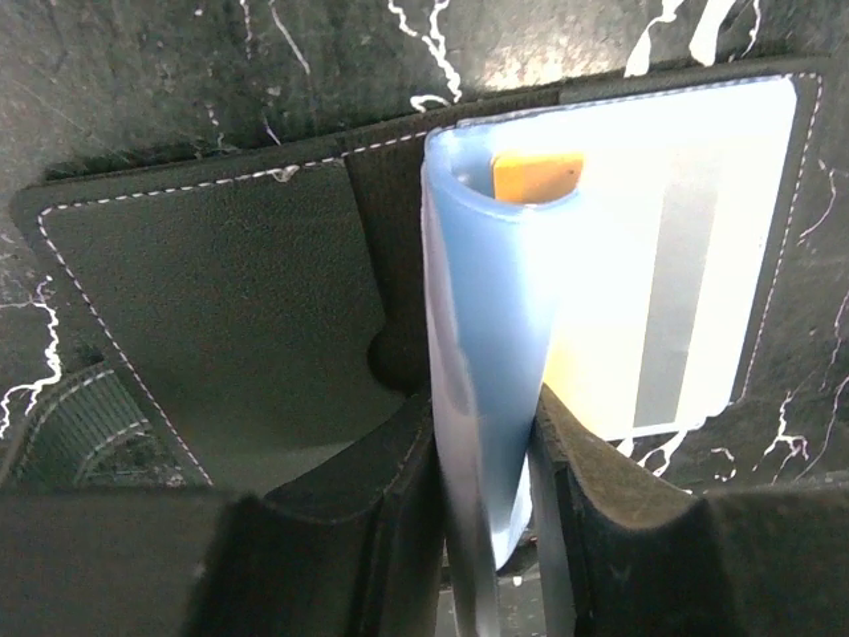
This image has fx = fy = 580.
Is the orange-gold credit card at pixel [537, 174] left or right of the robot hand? right
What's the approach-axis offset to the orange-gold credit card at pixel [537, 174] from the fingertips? 0.6 inches
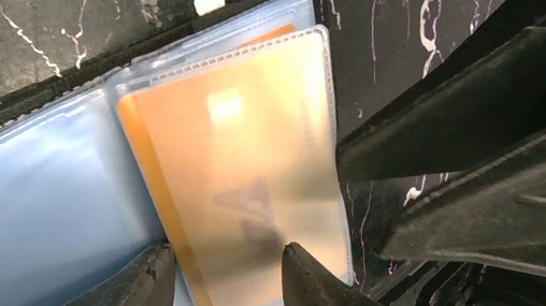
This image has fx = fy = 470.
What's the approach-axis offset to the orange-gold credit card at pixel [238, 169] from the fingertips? 0.3 inches
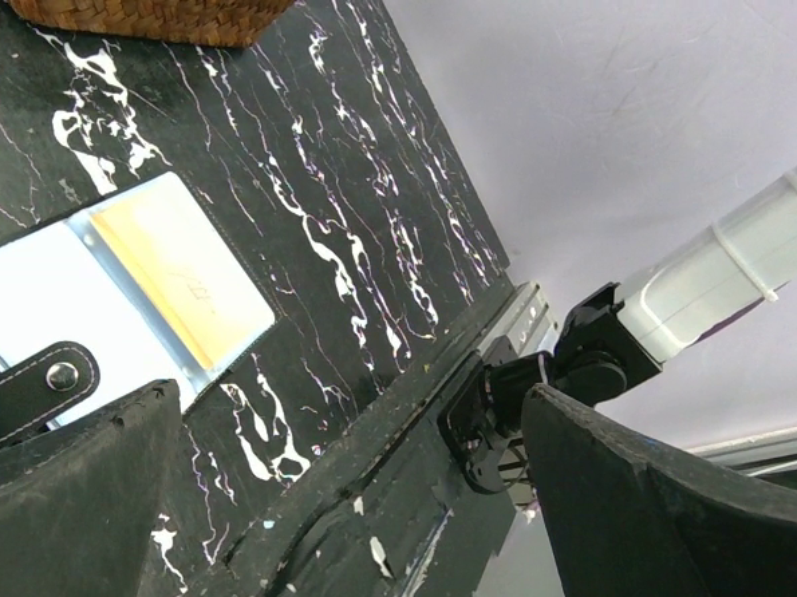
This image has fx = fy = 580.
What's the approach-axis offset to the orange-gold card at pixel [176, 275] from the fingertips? 4.5 inches
